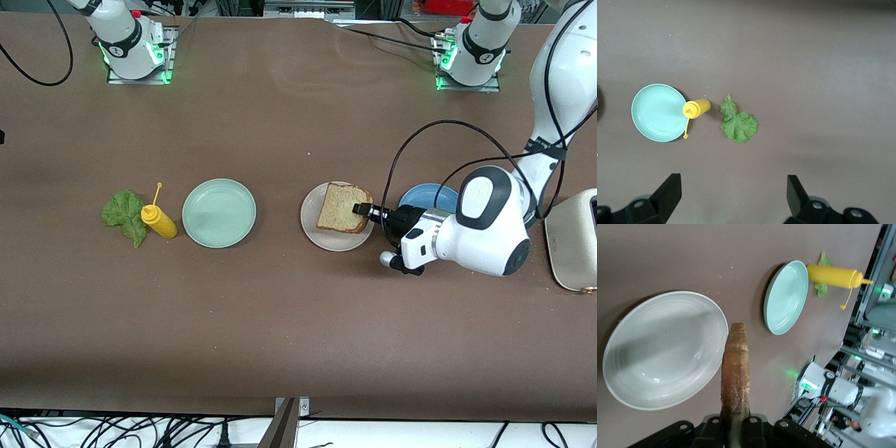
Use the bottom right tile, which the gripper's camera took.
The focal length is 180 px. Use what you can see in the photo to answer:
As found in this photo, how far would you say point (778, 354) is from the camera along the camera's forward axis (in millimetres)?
629

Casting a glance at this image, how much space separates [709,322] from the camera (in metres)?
0.33

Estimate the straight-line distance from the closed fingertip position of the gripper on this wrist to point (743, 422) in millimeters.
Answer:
50

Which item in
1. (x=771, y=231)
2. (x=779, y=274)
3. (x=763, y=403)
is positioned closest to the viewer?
(x=771, y=231)

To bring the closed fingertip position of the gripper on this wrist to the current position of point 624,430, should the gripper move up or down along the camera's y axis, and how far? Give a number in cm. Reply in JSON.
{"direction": "down", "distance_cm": 8.9}

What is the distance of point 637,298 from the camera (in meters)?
0.24

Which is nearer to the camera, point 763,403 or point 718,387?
point 718,387

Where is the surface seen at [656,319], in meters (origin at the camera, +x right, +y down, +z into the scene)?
(-0.129, -0.027, 0.254)

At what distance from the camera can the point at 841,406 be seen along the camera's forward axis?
88.3 cm

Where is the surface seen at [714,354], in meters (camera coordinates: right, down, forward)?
(-0.068, 0.034, 0.360)

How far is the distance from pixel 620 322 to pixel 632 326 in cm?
1.9

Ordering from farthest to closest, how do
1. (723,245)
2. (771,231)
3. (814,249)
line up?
(814,249) > (771,231) > (723,245)

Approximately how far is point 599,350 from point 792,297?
465 millimetres

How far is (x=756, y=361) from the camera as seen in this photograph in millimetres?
530

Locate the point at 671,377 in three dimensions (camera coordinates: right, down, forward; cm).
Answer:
(-13.0, 6.8, 30.7)

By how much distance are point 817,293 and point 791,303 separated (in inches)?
8.30

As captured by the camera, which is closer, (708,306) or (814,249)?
(708,306)

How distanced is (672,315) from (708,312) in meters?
0.06

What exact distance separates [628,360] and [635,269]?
119mm

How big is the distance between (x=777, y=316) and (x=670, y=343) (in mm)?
317

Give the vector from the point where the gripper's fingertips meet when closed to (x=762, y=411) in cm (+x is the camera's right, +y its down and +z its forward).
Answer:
(7.0, 23.2, 55.3)

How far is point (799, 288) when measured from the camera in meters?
0.53

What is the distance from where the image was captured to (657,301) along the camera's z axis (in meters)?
0.24

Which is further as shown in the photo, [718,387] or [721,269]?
[718,387]

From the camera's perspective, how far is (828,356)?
4.172 ft

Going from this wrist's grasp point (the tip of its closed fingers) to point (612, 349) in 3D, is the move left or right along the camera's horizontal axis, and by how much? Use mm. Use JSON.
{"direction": "left", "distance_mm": 154}

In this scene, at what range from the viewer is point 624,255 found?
0.21m
